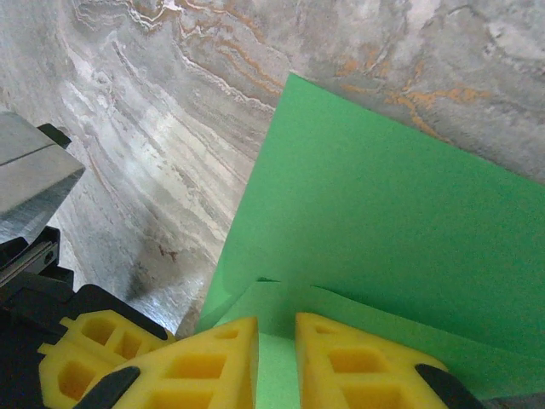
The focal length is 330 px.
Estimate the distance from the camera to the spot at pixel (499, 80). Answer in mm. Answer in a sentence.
Looking through the camera, the spot at pixel (499, 80) is about 63 mm away.
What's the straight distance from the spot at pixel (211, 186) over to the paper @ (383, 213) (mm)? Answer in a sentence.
The distance from the spot at pixel (211, 186) to the paper @ (383, 213) is 60 mm.
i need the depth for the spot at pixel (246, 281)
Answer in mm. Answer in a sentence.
Seen from the camera, the spot at pixel (246, 281) lies at a depth of 107 mm.
